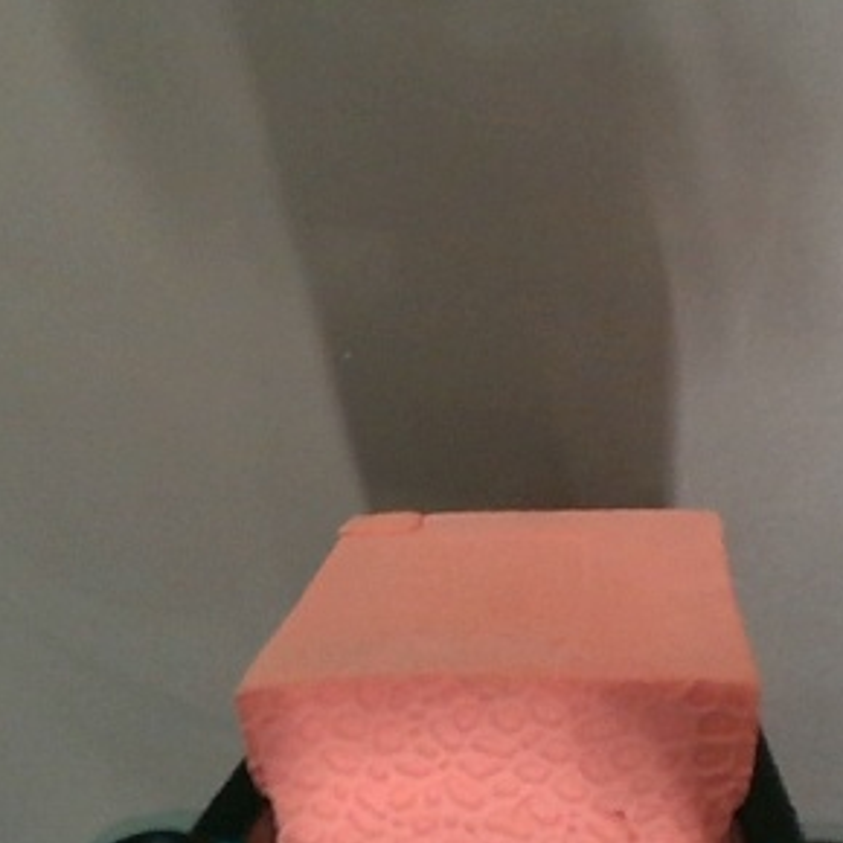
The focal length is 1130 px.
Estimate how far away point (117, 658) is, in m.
0.281
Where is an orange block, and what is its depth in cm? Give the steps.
Location: (501, 704)
Endpoints: (260, 783), (745, 783)
Size in pixels = 745 - 260 = 485 px
Actual size ~ 5.6 cm
Distance from the camera = focal length * actual size / size in pixels = 1130 * 5.6 / 485 = 13.0 cm
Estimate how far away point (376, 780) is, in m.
0.126
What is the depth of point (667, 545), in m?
0.168
